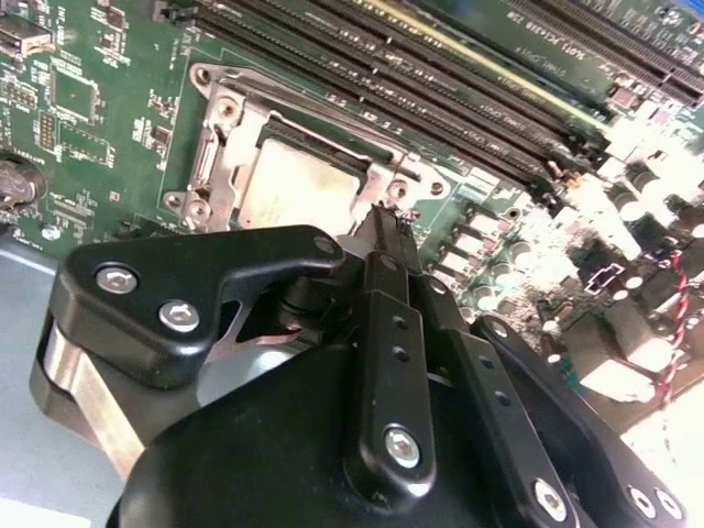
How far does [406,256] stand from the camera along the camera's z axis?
13.6cm

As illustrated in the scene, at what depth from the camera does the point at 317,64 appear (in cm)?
14.3

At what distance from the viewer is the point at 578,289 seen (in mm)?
187

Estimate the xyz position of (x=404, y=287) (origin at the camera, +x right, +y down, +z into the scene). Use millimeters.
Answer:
(14, 7, 113)

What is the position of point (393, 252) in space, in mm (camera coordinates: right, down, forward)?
(13, -3, 137)

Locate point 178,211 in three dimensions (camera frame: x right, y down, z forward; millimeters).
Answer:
(-74, -21, 187)

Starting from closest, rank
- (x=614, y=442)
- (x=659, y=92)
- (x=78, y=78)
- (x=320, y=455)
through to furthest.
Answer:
(x=320, y=455)
(x=614, y=442)
(x=659, y=92)
(x=78, y=78)

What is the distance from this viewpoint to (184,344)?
68 millimetres

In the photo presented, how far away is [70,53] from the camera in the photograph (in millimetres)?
154

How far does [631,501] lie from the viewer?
77 millimetres

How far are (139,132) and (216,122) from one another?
0.036 m

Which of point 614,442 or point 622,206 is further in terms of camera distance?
point 622,206

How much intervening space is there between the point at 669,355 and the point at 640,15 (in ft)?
0.399

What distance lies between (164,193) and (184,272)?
0.386 feet

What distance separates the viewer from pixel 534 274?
0.608ft

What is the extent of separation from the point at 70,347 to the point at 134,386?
13 mm

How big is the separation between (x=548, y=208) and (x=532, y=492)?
110mm

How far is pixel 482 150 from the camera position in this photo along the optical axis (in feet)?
0.502

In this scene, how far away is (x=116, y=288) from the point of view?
0.070 meters

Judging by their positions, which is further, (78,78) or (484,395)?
(78,78)

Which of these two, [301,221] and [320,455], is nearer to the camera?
[320,455]

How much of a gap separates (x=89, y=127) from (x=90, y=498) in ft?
0.454

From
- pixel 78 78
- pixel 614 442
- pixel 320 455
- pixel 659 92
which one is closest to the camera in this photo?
pixel 320 455
